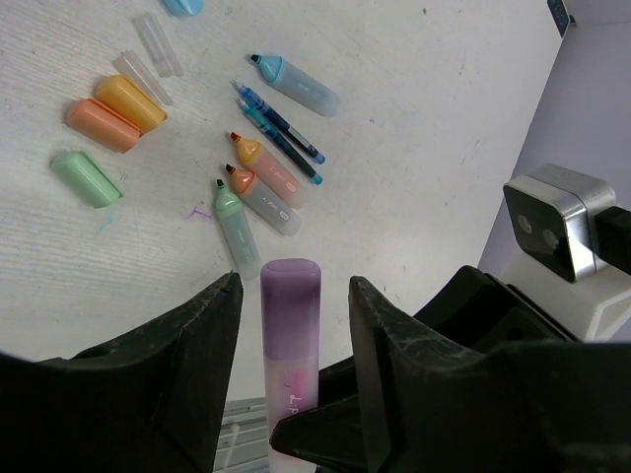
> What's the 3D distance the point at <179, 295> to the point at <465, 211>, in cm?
48.6 centimetres
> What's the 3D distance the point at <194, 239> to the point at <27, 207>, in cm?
12.2 centimetres
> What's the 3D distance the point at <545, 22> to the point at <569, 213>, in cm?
66.6 centimetres
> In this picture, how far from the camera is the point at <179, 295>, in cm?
34.1 centimetres
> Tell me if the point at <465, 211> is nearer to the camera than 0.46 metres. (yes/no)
no
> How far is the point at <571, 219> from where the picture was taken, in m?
0.148 metres
